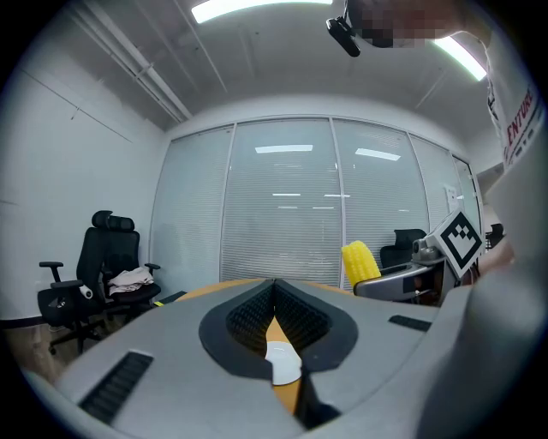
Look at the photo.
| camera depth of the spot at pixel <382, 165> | 100 cm |
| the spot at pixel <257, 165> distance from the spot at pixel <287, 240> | 74 cm |
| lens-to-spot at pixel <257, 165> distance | 117 cm |
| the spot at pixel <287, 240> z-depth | 104 cm |
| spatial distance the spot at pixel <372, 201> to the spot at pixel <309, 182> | 59 cm |
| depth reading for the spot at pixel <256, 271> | 103 cm |
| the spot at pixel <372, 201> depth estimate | 97 cm |
